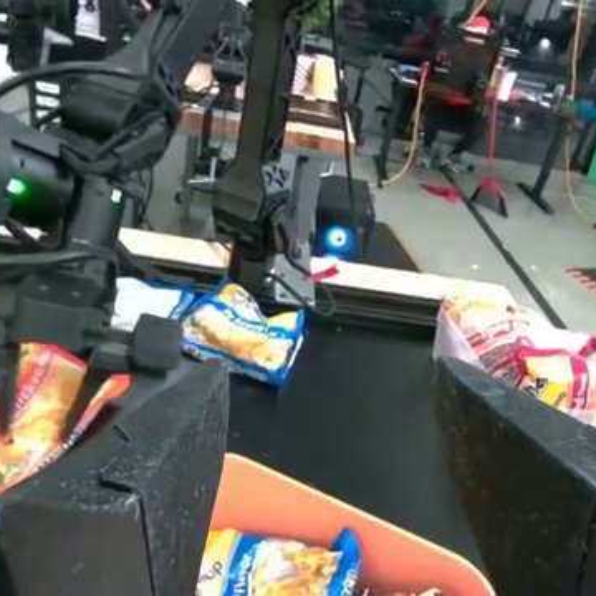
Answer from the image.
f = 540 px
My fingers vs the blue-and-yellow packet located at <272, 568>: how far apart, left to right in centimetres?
left by 2.3

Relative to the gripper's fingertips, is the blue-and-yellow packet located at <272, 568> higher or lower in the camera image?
lower

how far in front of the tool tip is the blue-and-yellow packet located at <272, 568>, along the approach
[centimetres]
15.1

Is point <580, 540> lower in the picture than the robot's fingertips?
yes

